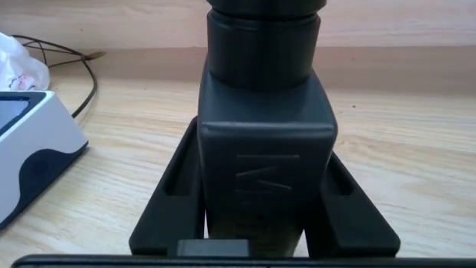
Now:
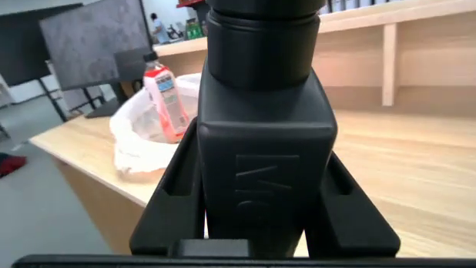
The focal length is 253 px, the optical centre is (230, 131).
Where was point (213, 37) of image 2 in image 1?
on the gripper
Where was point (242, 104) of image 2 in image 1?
on the gripper
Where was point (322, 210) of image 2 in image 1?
on the gripper
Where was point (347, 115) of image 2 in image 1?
[172, 88]
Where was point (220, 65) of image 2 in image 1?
on the gripper
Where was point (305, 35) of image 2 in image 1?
on the gripper
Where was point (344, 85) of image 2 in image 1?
[188, 46]
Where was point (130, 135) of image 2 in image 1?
out of view
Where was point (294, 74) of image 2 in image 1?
on the gripper
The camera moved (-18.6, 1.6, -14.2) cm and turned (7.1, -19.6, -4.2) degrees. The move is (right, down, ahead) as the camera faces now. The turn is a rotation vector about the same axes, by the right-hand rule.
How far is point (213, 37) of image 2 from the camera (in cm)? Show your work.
Match in image 1: it moves with the camera, so can't triangulate
Depth by eye ~ 6.8 cm
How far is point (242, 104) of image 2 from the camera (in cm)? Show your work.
Match in image 1: it moves with the camera, so can't triangulate
Depth by eye ~ 6.8 cm
